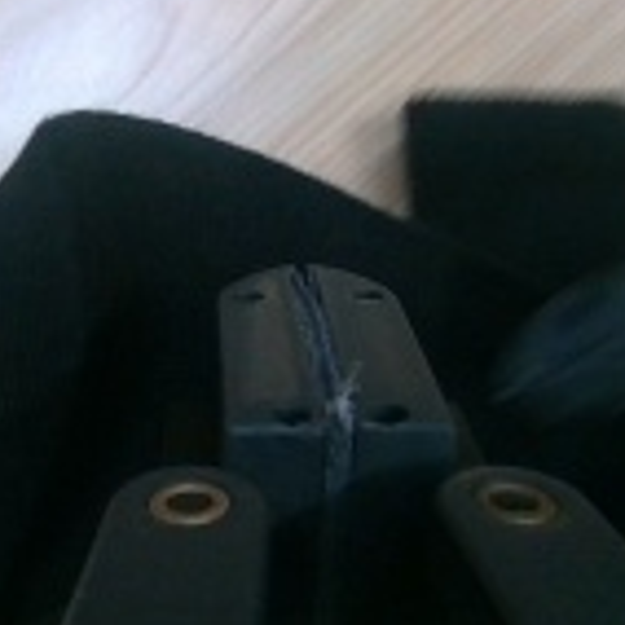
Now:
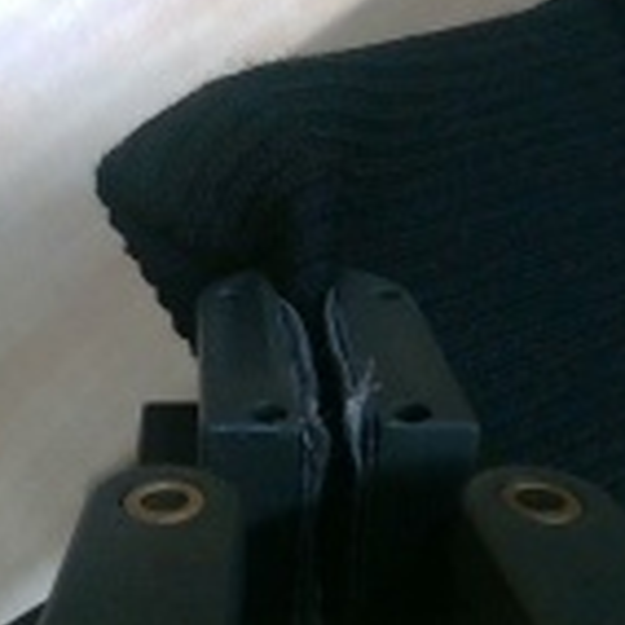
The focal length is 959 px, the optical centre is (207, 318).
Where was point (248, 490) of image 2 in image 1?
on the gripper
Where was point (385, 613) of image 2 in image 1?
on the gripper
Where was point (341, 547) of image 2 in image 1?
on the gripper
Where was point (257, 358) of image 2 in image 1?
on the gripper
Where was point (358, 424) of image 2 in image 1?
on the gripper
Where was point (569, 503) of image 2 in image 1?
on the gripper
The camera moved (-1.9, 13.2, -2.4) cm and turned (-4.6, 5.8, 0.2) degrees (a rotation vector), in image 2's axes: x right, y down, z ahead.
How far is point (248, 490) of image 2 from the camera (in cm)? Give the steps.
In image 1: it moves with the camera, so can't triangulate
Depth by eye ~ 7.7 cm
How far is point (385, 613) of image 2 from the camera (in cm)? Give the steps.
In image 1: it moves with the camera, so can't triangulate
Depth by eye ~ 8.0 cm
